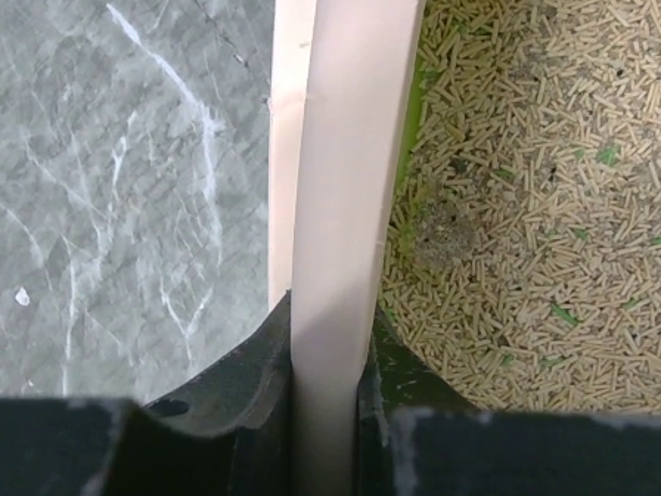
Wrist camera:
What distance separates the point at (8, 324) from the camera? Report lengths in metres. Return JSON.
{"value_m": 0.334}

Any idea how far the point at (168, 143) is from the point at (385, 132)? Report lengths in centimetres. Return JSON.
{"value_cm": 25.6}

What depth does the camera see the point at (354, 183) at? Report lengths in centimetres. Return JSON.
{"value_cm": 8.4}

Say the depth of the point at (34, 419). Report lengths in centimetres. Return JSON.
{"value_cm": 3.4}

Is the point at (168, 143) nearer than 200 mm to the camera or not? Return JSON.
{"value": false}

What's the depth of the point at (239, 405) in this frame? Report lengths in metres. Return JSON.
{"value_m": 0.078}

